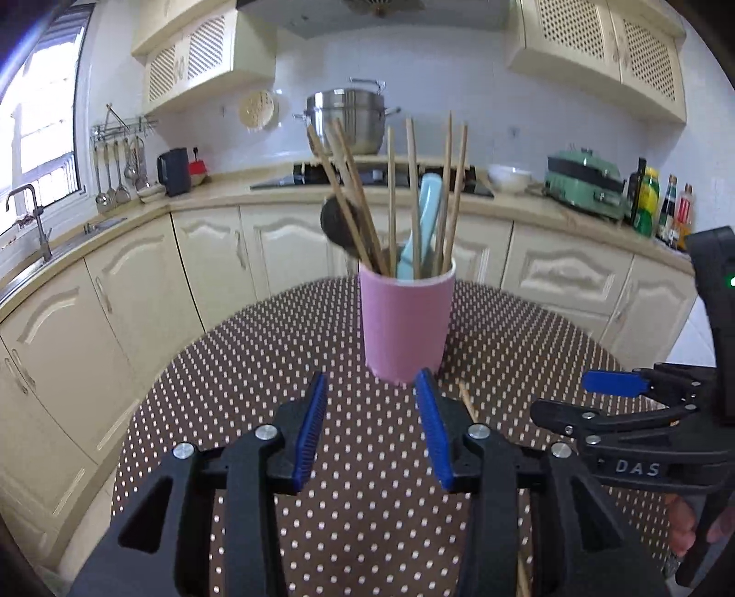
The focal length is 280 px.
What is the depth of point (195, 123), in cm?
120.9
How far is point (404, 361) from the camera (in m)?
0.24
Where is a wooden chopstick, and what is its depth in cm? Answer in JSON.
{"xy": [335, 189], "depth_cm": 21.1}
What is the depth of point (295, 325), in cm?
34.0
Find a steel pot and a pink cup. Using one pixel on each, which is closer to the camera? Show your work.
Steel pot: at (361, 110), depth: about 76.9 cm
Pink cup: at (404, 313), depth: about 21.5 cm
Comparison: 21.5 < 76.9
Closer: pink cup
